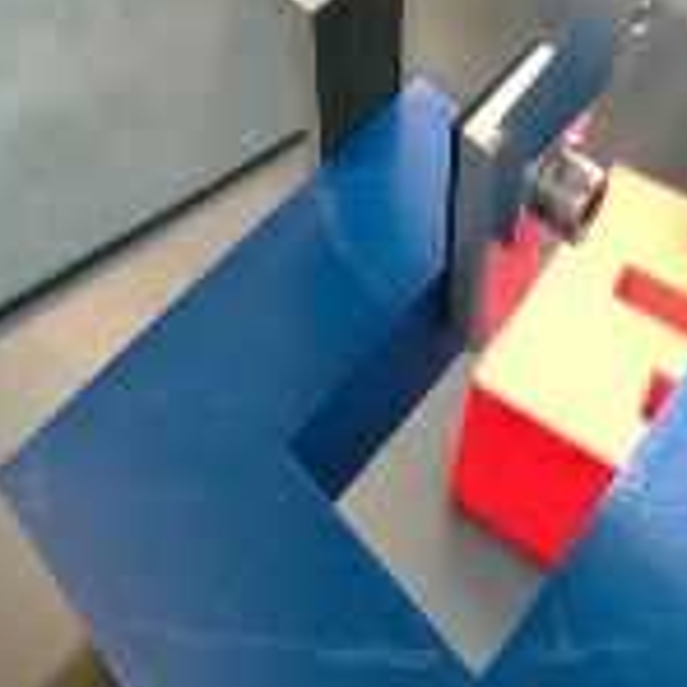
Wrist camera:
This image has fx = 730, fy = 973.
Which one is less deep in the scene, point [392, 624] or point [11, 155]?
point [392, 624]
please estimate depth for point [327, 373]
In cm, please. Just the number.
13.1
Distance of point [517, 211] from the lens? In cm, please. Just the number.
12.7
